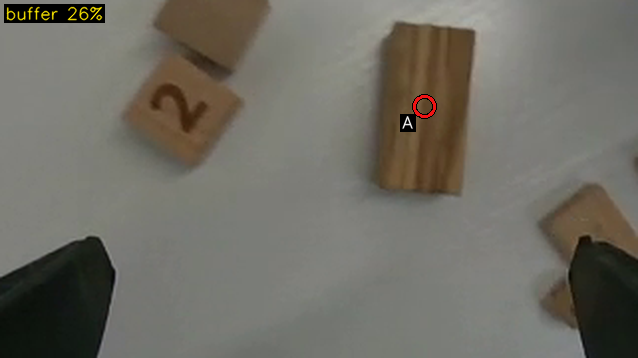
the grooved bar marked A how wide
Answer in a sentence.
My estimate is 0.032 m.
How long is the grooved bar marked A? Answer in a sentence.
I'd put the grooved bar marked A at 0.059 m.
